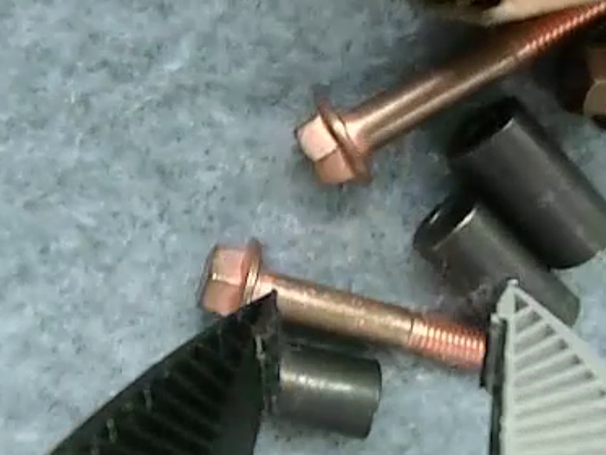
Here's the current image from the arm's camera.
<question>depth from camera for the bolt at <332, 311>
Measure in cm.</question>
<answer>About 15.5 centimeters.</answer>
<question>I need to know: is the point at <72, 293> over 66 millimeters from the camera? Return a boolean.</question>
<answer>True</answer>
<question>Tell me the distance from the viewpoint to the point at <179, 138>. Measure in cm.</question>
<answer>Estimated at 15.3 centimeters.</answer>
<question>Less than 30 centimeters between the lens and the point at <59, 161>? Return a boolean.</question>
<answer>True</answer>
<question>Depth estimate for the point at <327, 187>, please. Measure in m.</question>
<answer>About 0.157 meters.</answer>
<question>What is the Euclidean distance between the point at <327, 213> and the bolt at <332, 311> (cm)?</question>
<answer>I get 2.1 centimeters.</answer>
